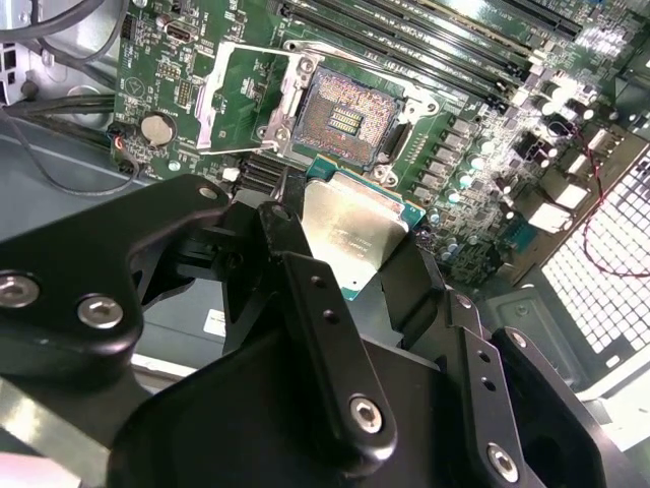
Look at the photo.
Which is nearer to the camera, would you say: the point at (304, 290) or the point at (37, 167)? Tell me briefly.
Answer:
the point at (304, 290)
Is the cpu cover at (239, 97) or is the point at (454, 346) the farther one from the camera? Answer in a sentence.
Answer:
The farther one is the cpu cover at (239, 97).
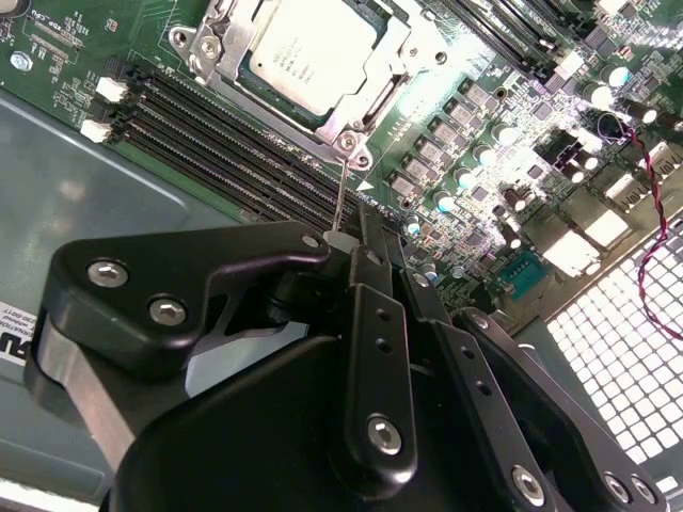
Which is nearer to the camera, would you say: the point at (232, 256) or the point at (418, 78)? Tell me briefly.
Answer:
the point at (232, 256)
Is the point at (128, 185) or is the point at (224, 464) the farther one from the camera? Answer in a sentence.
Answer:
The farther one is the point at (128, 185).
